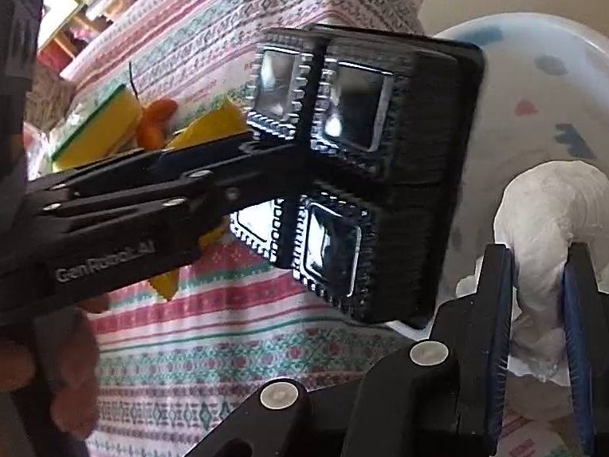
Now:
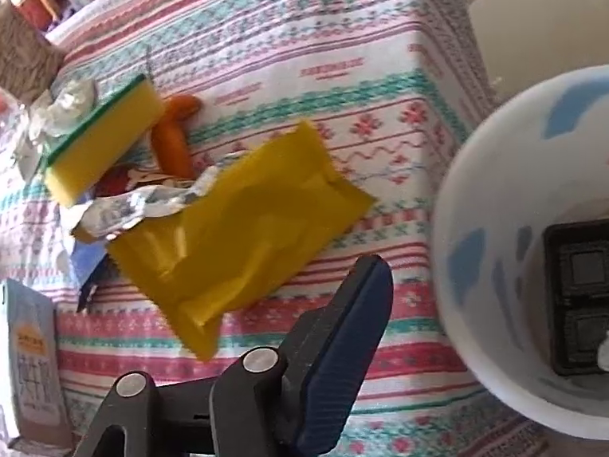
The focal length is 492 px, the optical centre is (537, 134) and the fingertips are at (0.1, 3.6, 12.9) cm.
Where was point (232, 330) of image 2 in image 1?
[189, 275]
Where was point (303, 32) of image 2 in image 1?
[247, 34]
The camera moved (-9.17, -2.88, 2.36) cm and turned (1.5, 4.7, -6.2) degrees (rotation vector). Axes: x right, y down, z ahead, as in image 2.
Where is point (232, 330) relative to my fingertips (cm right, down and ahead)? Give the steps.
Match in image 1: (189, 275)
Lens distortion: too large to triangulate
Depth by eye ≈ 19.6 cm
Right of the camera ≈ -15.1 cm
Down from the camera ≈ 9.7 cm
From the fingertips = (right, down, depth) - fingertips = (-15.1, 9.7, 19.6) - (0.1, 3.6, 12.9) = (-15.2, 6.1, 6.7) cm
Between the fingers? no
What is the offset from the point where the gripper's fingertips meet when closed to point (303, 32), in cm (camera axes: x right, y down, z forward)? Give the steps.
Match in image 1: (247, 34)
Lens distortion: too large to triangulate
Depth by eye ≈ 29.6 cm
Right of the camera ≈ -15.6 cm
Down from the camera ≈ -6.8 cm
From the fingertips = (right, down, depth) - fingertips = (-15.6, -6.8, 29.6) - (0.1, 3.6, 12.9) = (-15.7, -10.4, 16.7) cm
Between the fingers? no
